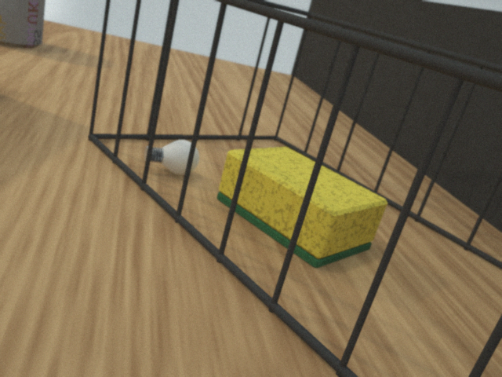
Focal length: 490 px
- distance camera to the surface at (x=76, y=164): 342 mm
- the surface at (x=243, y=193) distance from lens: 325 mm
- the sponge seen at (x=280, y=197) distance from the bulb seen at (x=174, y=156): 96 mm
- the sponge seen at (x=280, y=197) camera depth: 302 mm
